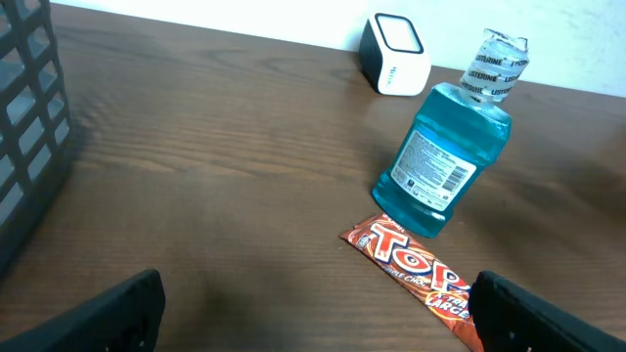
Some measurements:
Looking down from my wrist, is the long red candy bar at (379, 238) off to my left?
No
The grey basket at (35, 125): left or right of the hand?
Hmm, left.
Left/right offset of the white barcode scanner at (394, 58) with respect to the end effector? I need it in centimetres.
11.6 centimetres right to line up with the white barcode scanner at (394, 58).
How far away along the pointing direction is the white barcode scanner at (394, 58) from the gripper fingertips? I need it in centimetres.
Approximately 42.5 centimetres.
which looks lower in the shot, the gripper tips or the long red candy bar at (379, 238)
The gripper tips are lower in the shot.
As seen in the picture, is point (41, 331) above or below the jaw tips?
Point (41, 331) appears below the jaw tips in the picture.
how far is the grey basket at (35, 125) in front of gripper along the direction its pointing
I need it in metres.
0.123 metres along the approach axis.
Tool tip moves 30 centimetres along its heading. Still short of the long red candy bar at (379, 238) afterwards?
No
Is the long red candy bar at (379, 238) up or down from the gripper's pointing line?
To aim directly at the long red candy bar at (379, 238), the end effector must shift, in its own frame, down.
